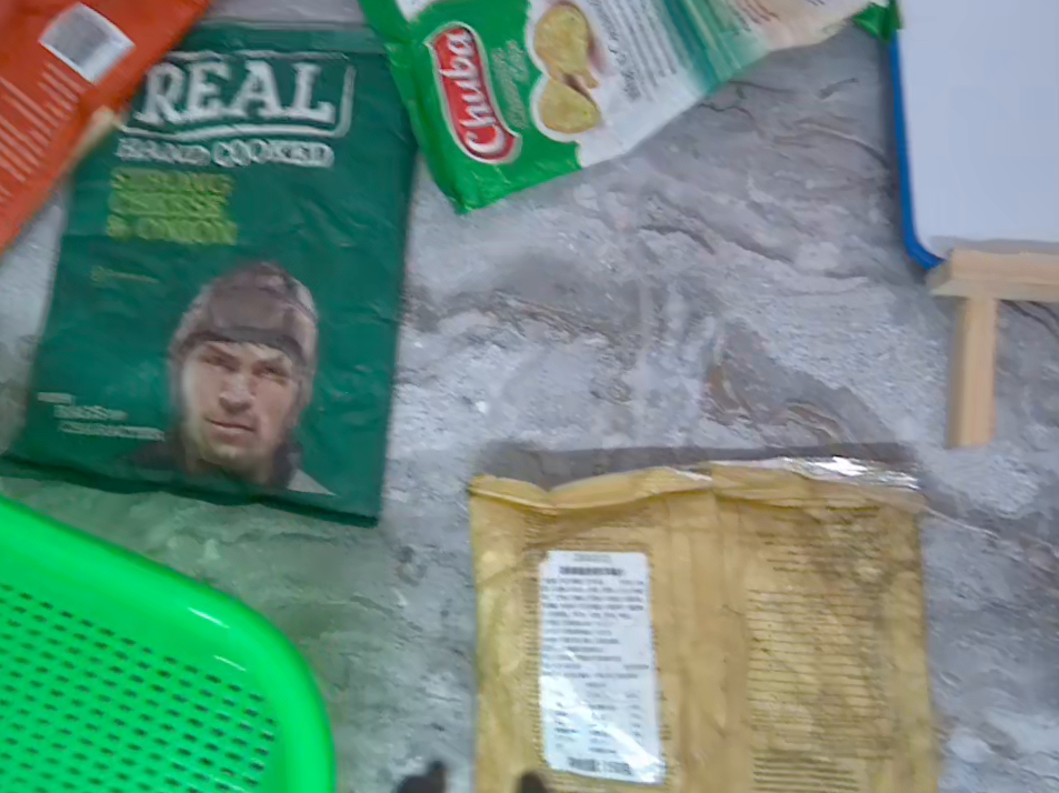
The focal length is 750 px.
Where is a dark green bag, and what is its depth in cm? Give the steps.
Position in the image: (213, 365)
Edge pixels: (185, 492), (244, 23)
Size in the image = √((244 - 185)² + (492 - 23)²) = 473 px
True size ≈ 25.1 cm
Depth = focal length × true size / size in the image = 750 × 25.1 / 473 = 39.8 cm
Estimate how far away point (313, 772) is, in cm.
26.2
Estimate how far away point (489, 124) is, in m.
0.391
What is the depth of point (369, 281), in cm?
39.1
